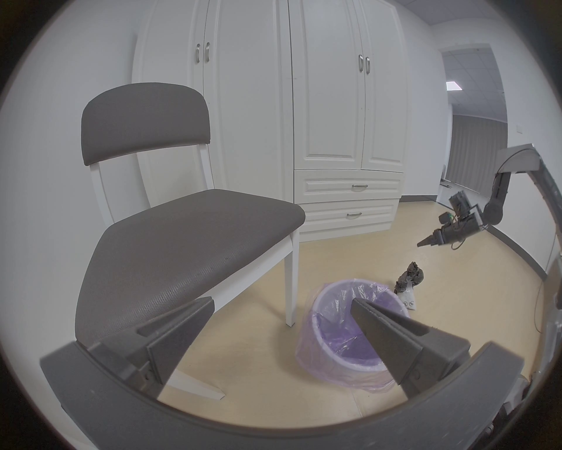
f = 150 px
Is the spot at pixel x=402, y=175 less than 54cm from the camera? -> no
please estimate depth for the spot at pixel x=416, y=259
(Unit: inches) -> 28.4in, roughly.
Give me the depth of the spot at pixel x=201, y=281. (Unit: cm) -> Approximately 13.9cm.
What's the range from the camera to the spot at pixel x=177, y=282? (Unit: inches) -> About 5.0in.
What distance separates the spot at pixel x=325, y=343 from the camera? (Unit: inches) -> 9.4in or so.
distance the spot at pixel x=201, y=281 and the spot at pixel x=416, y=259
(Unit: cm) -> They're about 109.3cm apart.
